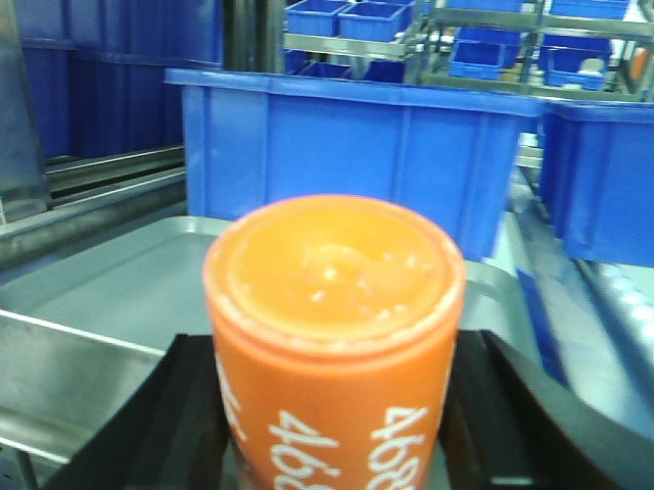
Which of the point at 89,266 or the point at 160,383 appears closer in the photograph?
the point at 160,383

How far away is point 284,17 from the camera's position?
96.3 cm

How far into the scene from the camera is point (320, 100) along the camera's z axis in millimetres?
467

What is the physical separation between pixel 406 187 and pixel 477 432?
407mm

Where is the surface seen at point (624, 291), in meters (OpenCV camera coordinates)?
(0.284, 0.061, 0.479)

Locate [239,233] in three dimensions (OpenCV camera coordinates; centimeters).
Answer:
(-1.6, 0.1, 9.5)

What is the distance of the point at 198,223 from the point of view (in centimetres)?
52.7

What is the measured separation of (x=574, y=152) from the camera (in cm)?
54.5

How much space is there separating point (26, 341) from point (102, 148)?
0.623 metres

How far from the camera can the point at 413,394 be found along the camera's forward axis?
3.10 inches

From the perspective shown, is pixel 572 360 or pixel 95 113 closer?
pixel 572 360

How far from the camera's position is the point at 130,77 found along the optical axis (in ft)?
2.733

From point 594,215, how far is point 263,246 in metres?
0.540

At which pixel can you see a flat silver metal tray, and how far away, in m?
[123, 291], 0.395 m

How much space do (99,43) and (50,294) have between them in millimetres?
561

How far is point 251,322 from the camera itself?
0.246ft

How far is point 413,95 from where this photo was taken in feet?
1.417

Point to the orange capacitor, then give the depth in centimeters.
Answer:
[334,337], 7.3 centimeters
